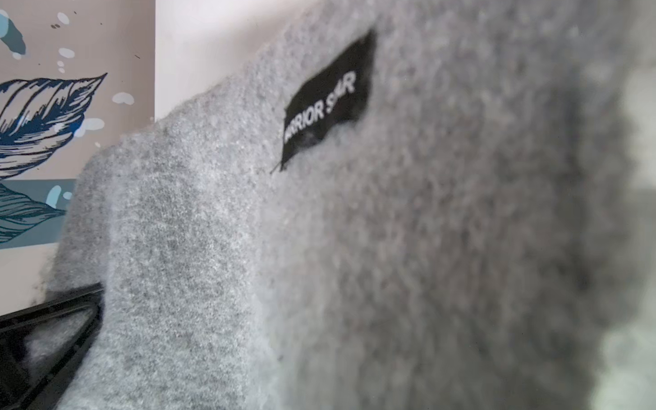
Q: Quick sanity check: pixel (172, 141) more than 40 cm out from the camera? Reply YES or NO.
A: NO
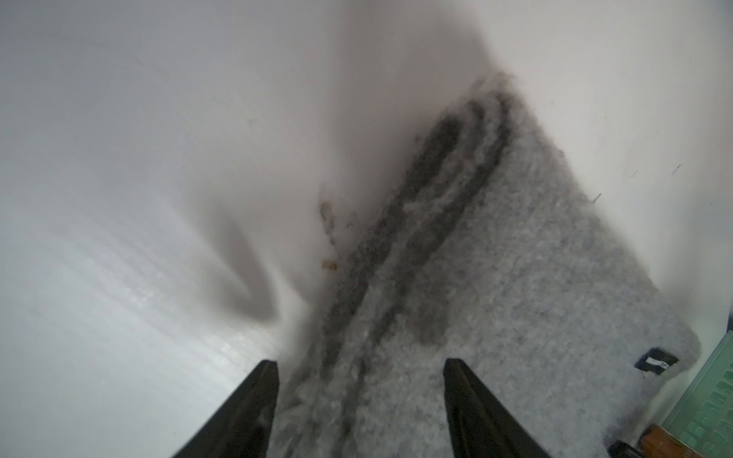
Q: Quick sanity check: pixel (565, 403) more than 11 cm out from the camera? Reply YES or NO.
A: YES
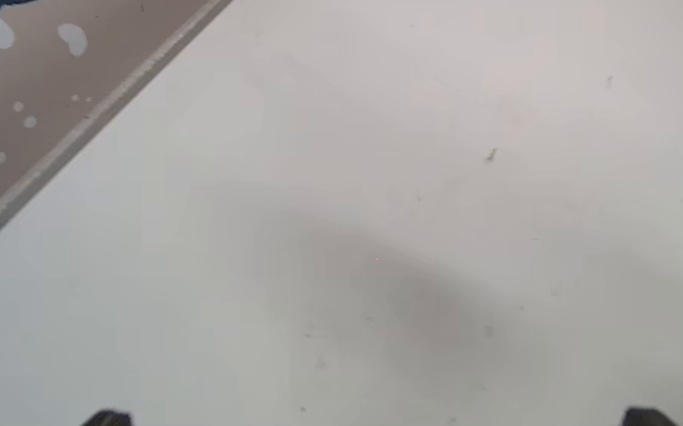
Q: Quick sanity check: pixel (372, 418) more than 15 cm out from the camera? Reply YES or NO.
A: YES
